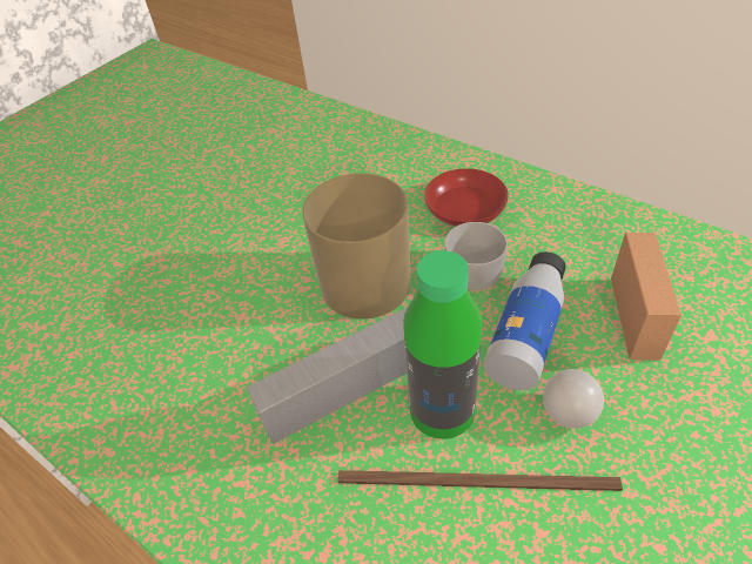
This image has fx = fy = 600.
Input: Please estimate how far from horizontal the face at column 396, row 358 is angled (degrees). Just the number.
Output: 90
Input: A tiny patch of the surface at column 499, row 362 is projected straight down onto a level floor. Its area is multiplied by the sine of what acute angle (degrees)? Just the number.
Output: 0
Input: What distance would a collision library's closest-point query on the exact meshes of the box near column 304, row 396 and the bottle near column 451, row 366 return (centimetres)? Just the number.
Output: 1.8
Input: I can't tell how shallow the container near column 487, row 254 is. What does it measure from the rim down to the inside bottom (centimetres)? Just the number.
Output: 2.8
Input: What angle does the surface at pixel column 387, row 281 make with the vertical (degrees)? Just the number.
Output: 1
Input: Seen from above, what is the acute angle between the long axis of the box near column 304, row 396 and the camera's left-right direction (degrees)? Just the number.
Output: 29
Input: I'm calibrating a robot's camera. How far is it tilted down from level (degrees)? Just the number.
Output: 48
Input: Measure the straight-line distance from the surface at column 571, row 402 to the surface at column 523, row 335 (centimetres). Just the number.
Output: 6.2
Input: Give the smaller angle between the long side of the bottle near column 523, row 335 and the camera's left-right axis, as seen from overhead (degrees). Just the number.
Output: 66
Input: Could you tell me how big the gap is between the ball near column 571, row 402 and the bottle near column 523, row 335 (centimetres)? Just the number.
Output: 0.6
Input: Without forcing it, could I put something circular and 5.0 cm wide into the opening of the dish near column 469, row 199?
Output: yes
